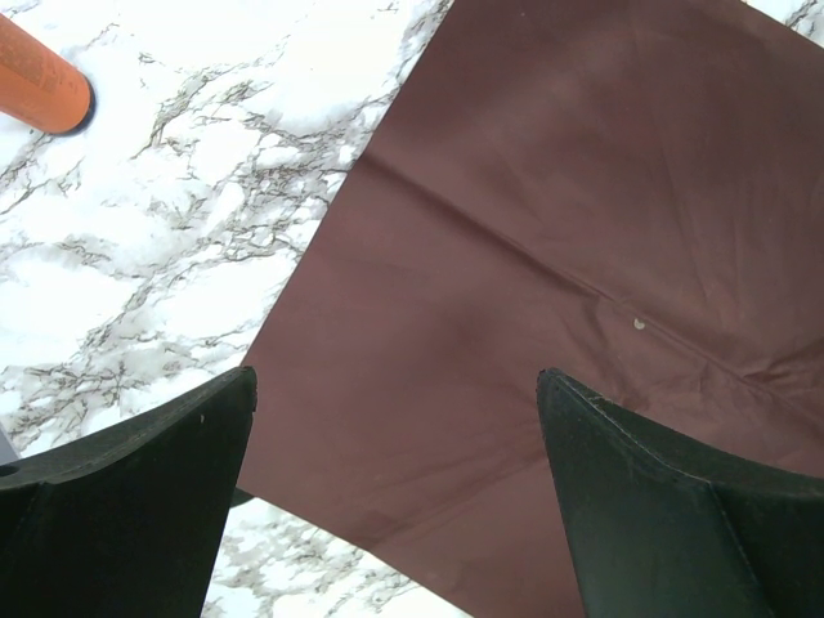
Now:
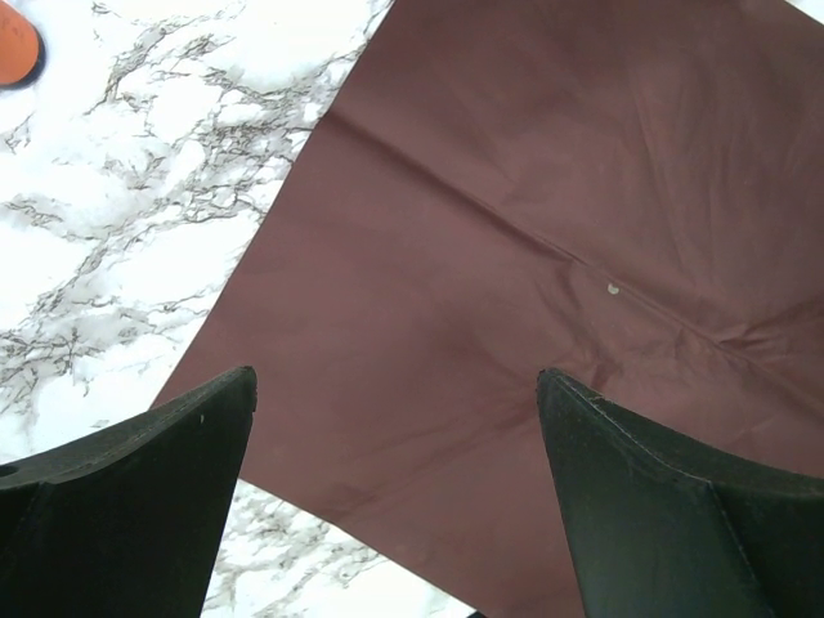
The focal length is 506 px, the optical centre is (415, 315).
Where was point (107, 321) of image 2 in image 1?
[152, 355]
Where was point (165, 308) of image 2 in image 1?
[207, 343]
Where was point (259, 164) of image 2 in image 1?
[296, 204]
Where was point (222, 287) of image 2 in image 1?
[261, 323]
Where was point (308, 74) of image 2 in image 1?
[342, 117]
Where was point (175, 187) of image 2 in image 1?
[216, 227]
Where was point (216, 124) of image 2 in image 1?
[255, 166]
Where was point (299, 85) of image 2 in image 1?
[334, 128]
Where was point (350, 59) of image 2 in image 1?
[384, 103]
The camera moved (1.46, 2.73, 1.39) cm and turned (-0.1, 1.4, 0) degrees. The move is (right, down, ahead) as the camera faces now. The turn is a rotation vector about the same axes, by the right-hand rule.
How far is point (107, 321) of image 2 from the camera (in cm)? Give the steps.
In image 1: (152, 355)
Lens distortion: small
With the camera's turn undone = (152, 355) rotated by (0.1, -1.4, 0) degrees = (136, 355)
Shift in y = 355 − 321 = 34 px
Pixels from centre = 355 − 315 = 40 px
Depth = (focal length × move down − pixels from centre × move ahead) ÷ shift = (506 × 2.73 − 40 × 1.39) ÷ 34 = (1381.38 − 55.6) ÷ 34 = 1325.78 ÷ 34 = 39.0 cm
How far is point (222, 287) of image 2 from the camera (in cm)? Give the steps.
In image 1: (261, 323)
Lens distortion: small
With the camera's turn undone = (261, 323) rotated by (0.1, -1.4, 0) degrees = (247, 322)
Shift in y = 322 − 287 = 35 px
Pixels from centre = 322 − 315 = 7 px
Depth = (focal length × move down − pixels from centre × move ahead) ÷ shift = (506 × 2.73 − 7 × 1.39) ÷ 35 = (1381.38 − 9.73) ÷ 35 = 1371.65 ÷ 35 = 39.2 cm
